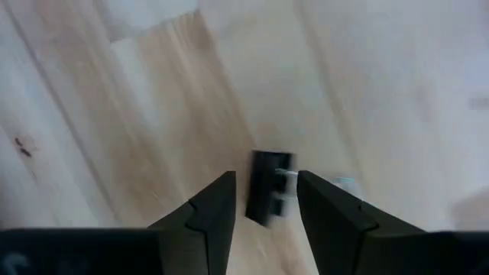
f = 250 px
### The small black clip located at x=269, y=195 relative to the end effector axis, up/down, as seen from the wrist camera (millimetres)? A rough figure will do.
Down by 11mm.

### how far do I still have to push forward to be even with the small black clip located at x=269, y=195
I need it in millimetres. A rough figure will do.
7mm.

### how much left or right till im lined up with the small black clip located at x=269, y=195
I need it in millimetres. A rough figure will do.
Right by 1mm.

